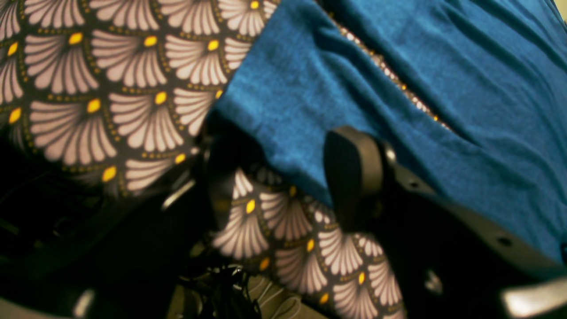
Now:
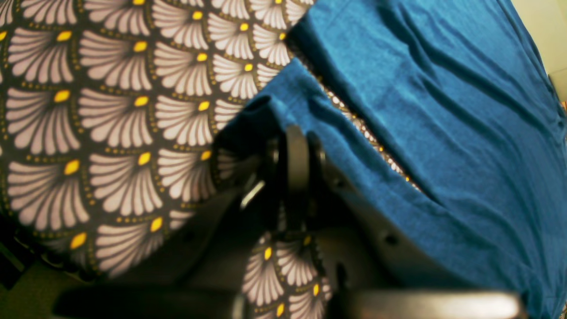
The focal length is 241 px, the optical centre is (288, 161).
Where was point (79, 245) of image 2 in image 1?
[110, 178]
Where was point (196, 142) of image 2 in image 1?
[210, 82]
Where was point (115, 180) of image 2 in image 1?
[136, 118]
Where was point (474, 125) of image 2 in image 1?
[507, 60]
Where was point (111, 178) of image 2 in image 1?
[132, 117]
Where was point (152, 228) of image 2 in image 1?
[176, 163]
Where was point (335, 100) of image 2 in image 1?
[349, 36]
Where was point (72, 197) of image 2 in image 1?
[98, 133]
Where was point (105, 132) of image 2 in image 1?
[120, 72]
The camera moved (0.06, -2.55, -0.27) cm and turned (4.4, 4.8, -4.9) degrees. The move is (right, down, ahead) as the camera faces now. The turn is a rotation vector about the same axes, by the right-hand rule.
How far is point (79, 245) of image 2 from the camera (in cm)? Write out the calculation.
In image 1: (110, 178)
Lens distortion: small
Without the rotation = (110, 178) rotated by (-4.4, -4.8, 4.9) degrees = (74, 181)
Shift in y = 181 − 245 = -64 px
Pixels from centre = 181 − 161 = 20 px
Depth = (focal length × move down − pixels from centre × move ahead) / shift = (241 × (-2.55) − 20 × (-0.27)) / (-64) = (-614.55 − (-5.4)) / (-64) = -609.15 / (-64) = 9.5 cm
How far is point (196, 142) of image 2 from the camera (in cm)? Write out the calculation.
In image 1: (210, 82)
Lens distortion: small
Without the rotation = (210, 82) rotated by (-4.4, -4.8, 4.9) degrees = (196, 93)
Shift in y = 93 − 142 = -49 px
Pixels from centre = 93 − 161 = -68 px
Depth = (focal length × move down − pixels from centre × move ahead) / shift = (241 × (-2.55) − (-68) × (-0.27)) / (-49) = (-614.55 − 18.36) / (-49) = -632.91 / (-49) = 12.9 cm
